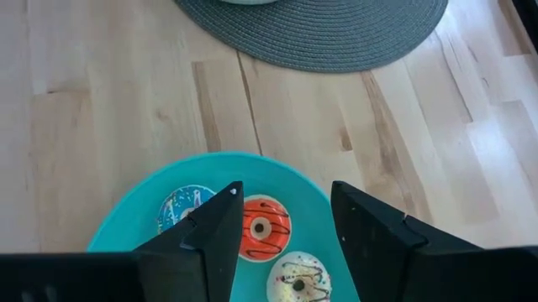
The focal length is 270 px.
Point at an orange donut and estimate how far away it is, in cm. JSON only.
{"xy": [266, 216], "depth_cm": 20.4}
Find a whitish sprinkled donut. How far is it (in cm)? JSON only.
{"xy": [299, 279], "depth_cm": 20.0}
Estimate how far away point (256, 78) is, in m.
0.258
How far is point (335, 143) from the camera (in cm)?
25.7
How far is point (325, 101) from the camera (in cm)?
26.5
